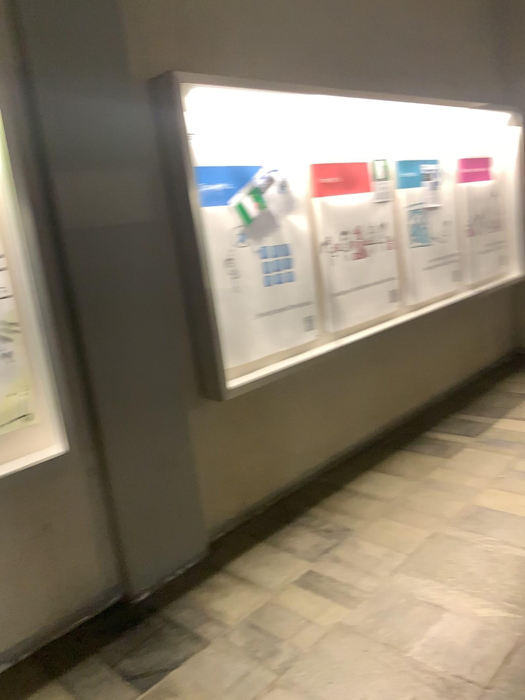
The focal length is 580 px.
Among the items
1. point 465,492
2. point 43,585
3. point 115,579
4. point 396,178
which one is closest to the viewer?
point 43,585

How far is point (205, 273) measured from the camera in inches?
105

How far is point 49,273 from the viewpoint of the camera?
224 cm

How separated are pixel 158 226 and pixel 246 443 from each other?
1239 mm

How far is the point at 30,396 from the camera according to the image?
218 cm

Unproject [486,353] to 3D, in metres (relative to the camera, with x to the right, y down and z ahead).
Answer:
(1.80, 0.08, 4.66)

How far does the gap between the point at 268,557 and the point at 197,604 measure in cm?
41

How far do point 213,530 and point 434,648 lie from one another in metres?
1.23

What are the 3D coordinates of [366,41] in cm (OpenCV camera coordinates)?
(69, -198, 384)

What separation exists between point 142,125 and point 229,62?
78 centimetres

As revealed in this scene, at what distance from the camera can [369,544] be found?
8.98ft

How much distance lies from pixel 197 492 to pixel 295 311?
1.14 m

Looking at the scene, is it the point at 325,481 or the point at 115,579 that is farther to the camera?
the point at 325,481

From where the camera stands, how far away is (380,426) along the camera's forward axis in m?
3.91

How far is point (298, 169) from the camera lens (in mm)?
3199

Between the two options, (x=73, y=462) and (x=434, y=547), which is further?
(x=434, y=547)

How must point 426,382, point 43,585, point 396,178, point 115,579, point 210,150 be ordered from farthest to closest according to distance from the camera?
point 426,382, point 396,178, point 210,150, point 115,579, point 43,585

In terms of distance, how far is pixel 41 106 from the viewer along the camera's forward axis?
2.05 m

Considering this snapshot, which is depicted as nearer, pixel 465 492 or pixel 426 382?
pixel 465 492

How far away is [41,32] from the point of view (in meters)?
2.05

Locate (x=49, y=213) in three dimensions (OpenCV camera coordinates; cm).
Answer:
(-81, -49, 223)

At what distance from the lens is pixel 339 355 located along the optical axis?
3.56m

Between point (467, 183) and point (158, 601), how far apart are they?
3.48 metres
